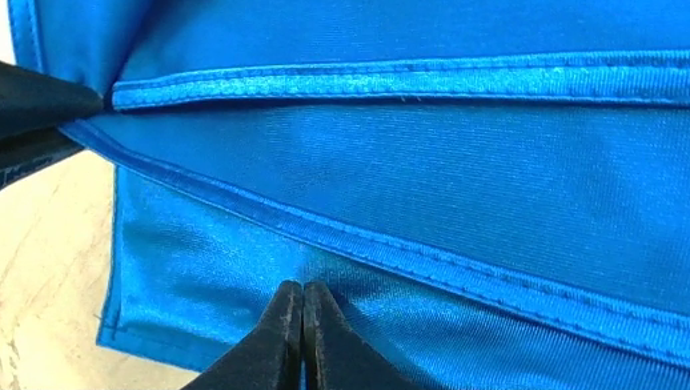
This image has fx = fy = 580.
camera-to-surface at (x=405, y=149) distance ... 5.5 in
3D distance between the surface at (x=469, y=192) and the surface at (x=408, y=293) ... 1.1 in
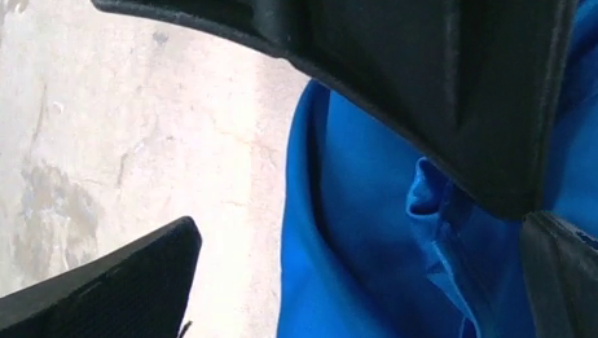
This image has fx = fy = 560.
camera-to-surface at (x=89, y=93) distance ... 12.0 in
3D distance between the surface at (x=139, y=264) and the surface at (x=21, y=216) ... 10.7 in
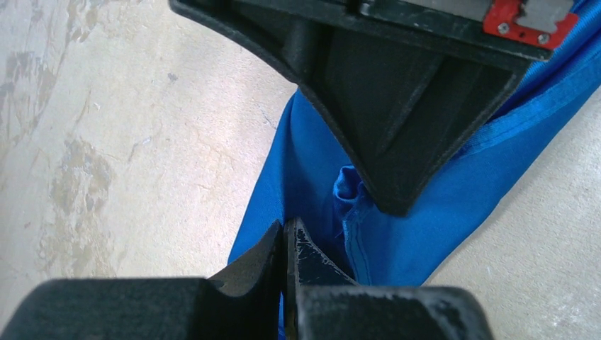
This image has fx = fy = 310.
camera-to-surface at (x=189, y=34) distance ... 8.5 in
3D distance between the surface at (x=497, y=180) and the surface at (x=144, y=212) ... 9.1 in
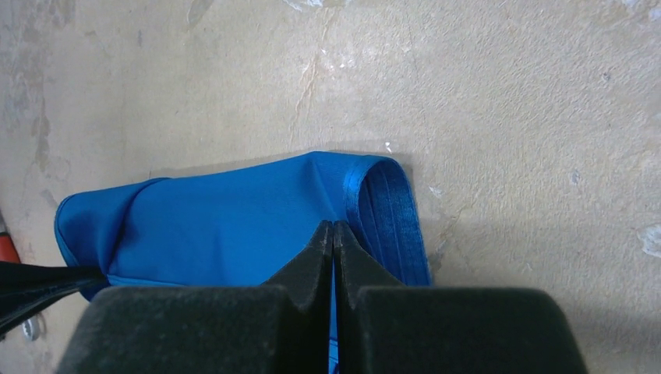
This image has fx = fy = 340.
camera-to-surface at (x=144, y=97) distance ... 9.1 in
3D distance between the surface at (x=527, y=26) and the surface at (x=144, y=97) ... 9.0 in
